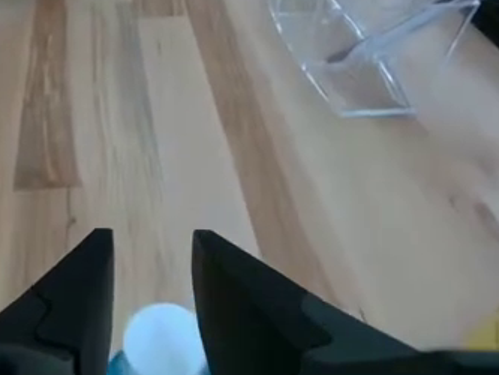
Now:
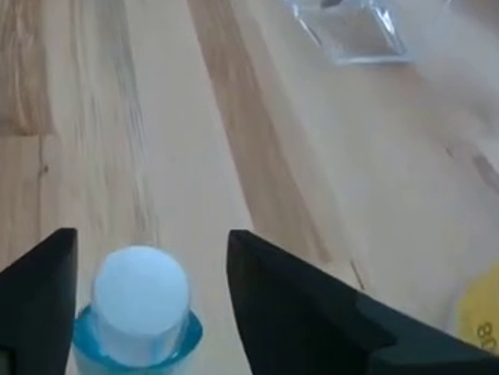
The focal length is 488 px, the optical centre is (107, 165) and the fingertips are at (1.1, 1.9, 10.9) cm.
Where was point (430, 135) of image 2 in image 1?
[433, 186]
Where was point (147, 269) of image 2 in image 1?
[169, 324]
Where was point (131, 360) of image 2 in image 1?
out of view
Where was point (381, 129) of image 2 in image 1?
[386, 180]
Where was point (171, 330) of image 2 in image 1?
out of view
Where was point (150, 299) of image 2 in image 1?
[172, 349]
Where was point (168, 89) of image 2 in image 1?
[185, 141]
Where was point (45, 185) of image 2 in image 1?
[73, 235]
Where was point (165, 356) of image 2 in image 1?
out of view
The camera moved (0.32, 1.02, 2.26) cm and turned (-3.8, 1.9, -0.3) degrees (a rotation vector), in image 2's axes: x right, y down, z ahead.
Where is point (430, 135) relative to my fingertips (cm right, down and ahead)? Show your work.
Same point in image 1: (433, 186)
Lens distortion: small
Corrected for the turn = (433, 186) rotated by (3.8, -1.9, 0.3) degrees = (410, 155)
Disparity in x = 410 - 430 = -20 px
Pixels from centre = 410 - 107 = 303 px
Depth = (focal length * move right - pixels from centre * move ahead) / disparity = (488 * 0.32 - 303 * 2.26) / (-20) = (156.16 - 684.78) / (-20) = -528.62 / (-20) = 26.4 cm
Right of the camera ≈ 17.7 cm
Down from the camera ≈ -1.6 cm
From the fingertips = (right, down, depth) - fingertips = (17.7, -1.6, 26.4) - (1.1, 1.9, 10.9) = (16.6, -3.5, 15.5) cm
If I closed now, would that point be between the fingertips? no
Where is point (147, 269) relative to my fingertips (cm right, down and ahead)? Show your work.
Same point in image 1: (169, 324)
Lens distortion: small
Corrected for the turn = (169, 324) rotated by (3.8, -1.9, 0.3) degrees = (151, 289)
Disparity in y = 289 - 269 = 20 px
Pixels from centre = 289 - 165 = 124 px
Depth = (focal length * move down - pixels from centre * move ahead) / disparity = (488 * 1.02 - 124 * 2.26) / 20 = (497.76 - 280.24) / 20 = 217.52 / 20 = 10.9 cm
Right of the camera = (x - centre x) * depth / focal length = (147 - 107) * 10.9 / 488 = 0.9 cm
Down from the camera = (y - centre y) * depth / focal length = (269 - 165) * 10.9 / 488 = 2.3 cm
From the fingertips = (right, down, depth) - fingertips = (0.9, 2.3, 10.9) - (1.1, 1.9, 10.9) = (-0.2, 0.4, 0.0) cm
If I closed now, would that point be between the fingertips? yes
